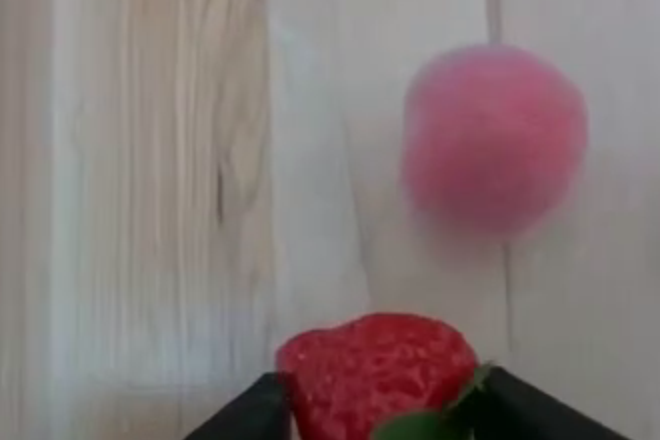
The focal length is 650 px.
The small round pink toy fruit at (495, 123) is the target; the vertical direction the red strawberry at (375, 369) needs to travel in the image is up.
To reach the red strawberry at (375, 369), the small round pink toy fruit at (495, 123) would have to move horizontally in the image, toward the left.
